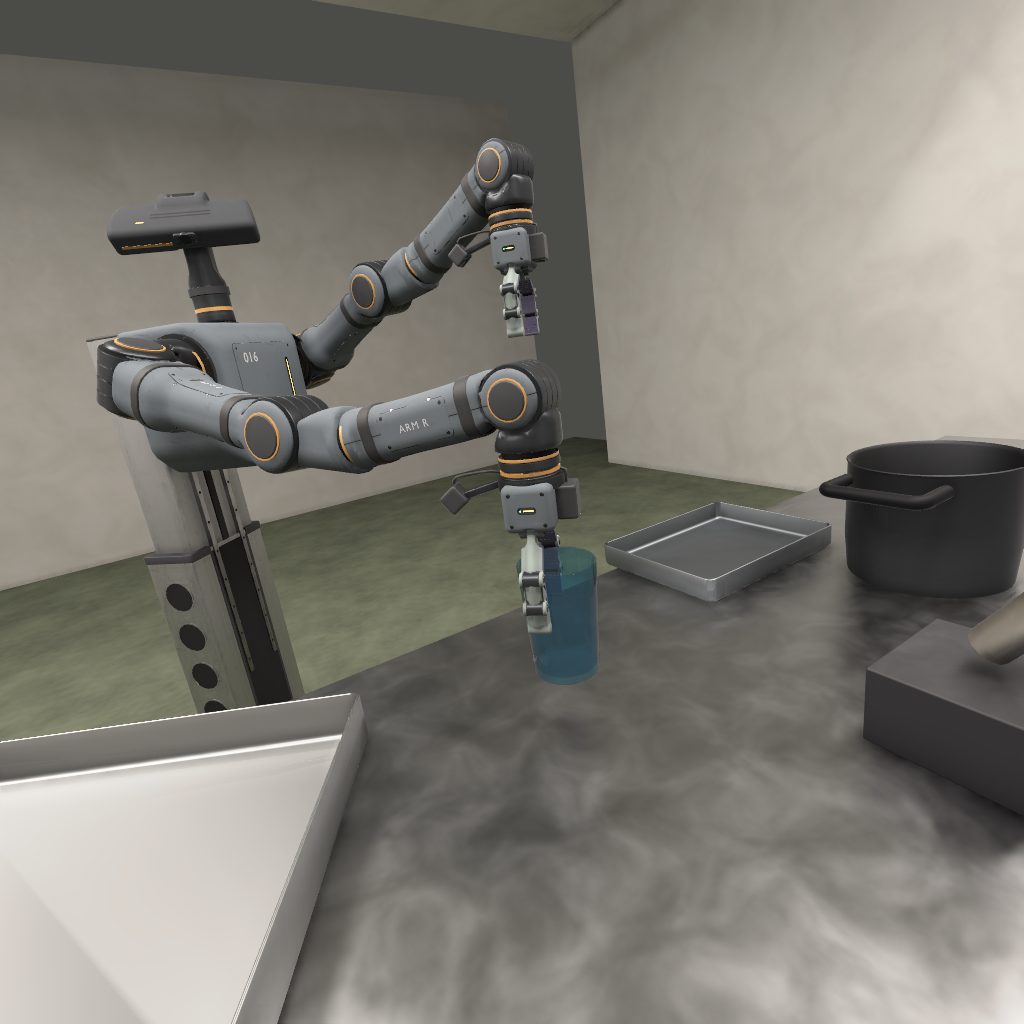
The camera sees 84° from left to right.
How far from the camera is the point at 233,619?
1150mm

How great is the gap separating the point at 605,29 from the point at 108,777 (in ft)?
18.044

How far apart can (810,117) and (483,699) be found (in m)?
4.000

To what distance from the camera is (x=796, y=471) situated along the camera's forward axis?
12.804 ft

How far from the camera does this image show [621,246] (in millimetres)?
4715

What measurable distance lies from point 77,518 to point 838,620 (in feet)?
17.303

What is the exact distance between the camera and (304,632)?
2850 millimetres

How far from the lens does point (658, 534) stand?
987 millimetres

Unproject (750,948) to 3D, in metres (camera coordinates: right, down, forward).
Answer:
(0.143, 0.262, 0.341)

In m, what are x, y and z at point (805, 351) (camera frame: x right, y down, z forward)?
(1.872, -1.023, 3.632)

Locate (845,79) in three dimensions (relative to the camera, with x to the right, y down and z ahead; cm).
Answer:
(179.2, -232.4, 306.1)

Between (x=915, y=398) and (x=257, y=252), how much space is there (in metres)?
4.861

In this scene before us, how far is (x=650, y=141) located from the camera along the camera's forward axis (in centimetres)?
420.9

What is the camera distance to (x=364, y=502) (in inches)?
210.95

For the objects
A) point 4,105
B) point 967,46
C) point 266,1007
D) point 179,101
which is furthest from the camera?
point 179,101

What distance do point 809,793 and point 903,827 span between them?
61 millimetres

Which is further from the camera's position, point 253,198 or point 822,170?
point 253,198

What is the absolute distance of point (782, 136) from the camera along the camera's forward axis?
341.1 centimetres

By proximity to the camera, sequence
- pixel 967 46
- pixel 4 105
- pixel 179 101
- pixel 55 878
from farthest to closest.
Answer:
pixel 179 101
pixel 4 105
pixel 967 46
pixel 55 878

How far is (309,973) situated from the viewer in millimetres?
363

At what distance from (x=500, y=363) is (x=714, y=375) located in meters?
2.497

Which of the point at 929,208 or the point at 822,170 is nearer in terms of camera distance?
the point at 929,208
